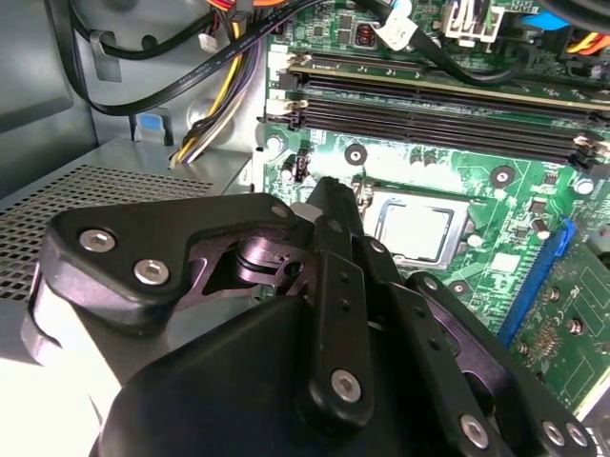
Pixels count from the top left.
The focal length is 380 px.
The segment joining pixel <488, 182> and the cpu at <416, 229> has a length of 44 mm.
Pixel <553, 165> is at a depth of 183 mm.
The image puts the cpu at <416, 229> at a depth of 209 mm.
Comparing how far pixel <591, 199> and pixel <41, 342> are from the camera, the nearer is pixel <41, 342>.
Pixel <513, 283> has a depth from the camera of 222 mm.
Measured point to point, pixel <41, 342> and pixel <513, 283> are 231 mm apart.
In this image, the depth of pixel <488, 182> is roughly 194 mm.
